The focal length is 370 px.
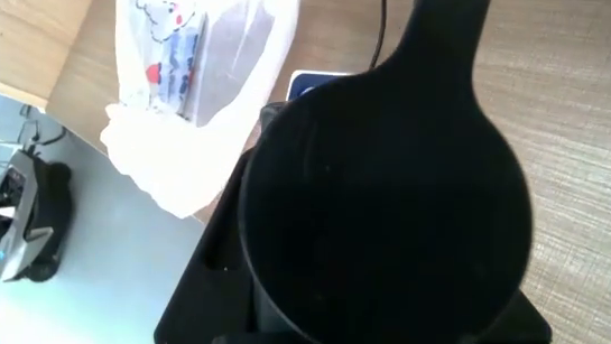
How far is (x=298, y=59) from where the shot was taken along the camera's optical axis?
42.3 centimetres

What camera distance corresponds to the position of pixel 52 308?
1.835 meters

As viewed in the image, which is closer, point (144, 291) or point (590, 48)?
point (590, 48)

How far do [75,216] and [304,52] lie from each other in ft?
6.312

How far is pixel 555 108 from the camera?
28.5 cm

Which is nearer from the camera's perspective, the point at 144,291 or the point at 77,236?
the point at 144,291

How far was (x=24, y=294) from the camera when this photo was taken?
202.1 cm

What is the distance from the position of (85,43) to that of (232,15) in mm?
407

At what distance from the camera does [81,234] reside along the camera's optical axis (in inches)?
71.18

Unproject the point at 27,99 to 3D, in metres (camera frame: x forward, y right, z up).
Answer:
(0.709, -0.558, 0.146)

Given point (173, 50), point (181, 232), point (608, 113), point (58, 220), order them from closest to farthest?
point (608, 113), point (173, 50), point (181, 232), point (58, 220)

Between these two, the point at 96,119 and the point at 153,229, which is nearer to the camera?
the point at 96,119

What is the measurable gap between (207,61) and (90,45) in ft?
1.173

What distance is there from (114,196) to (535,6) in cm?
181.1

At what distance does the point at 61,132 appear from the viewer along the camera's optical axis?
82.67 inches

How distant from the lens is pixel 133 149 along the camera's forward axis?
1.237 ft

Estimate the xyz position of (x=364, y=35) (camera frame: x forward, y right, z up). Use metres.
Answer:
(0.387, 0.062, 0.143)

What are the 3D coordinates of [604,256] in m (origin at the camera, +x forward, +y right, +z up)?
(0.252, 0.201, -0.057)

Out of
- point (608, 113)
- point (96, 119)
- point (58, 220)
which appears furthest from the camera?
point (58, 220)

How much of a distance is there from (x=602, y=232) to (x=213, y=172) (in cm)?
33.7

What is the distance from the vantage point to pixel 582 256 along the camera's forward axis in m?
0.257

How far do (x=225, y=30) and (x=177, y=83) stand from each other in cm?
9.8

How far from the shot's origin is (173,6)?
0.476 metres
